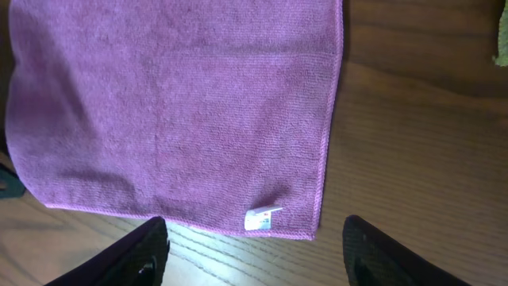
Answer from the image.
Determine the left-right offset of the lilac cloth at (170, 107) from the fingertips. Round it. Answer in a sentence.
The left-right offset of the lilac cloth with respect to the end effector is 7 cm to the left.
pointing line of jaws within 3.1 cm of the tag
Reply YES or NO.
NO
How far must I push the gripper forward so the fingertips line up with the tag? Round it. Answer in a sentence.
Measured along the approach axis, the fingertips are short of the tag by 9 cm.
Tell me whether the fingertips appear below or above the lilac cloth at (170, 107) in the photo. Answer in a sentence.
The fingertips appear below the lilac cloth at (170, 107) in the photo.
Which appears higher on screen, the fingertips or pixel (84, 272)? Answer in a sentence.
The fingertips are higher in the image.
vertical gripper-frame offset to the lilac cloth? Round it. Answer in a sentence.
From the hand camera's perspective, the lilac cloth is offset from the gripper centerline by 1 cm up.
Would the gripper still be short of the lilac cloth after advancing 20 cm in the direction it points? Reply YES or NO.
NO
